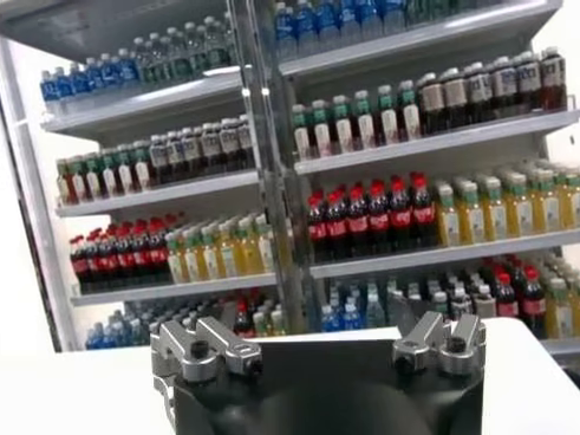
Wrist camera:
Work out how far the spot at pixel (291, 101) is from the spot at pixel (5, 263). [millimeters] 2119 mm.
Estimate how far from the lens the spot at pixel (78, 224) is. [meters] 2.218 m.
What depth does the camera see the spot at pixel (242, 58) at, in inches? 47.8 in.
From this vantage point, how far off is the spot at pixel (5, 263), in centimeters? 240.2 cm.
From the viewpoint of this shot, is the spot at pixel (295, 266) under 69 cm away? No.
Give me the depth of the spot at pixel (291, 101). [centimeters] 135.6 cm.
